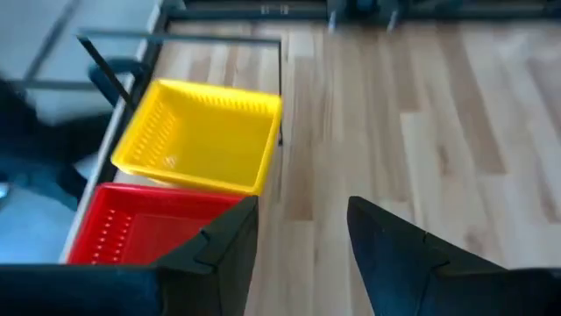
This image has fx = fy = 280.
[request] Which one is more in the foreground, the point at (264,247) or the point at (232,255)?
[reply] point at (232,255)
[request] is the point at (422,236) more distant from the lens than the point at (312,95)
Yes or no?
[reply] no
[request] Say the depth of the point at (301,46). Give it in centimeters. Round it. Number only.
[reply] 50
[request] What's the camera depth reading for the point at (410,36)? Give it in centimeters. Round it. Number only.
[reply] 50
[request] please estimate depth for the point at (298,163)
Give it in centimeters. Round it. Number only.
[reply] 40
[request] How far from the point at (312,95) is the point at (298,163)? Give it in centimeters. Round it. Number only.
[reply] 12
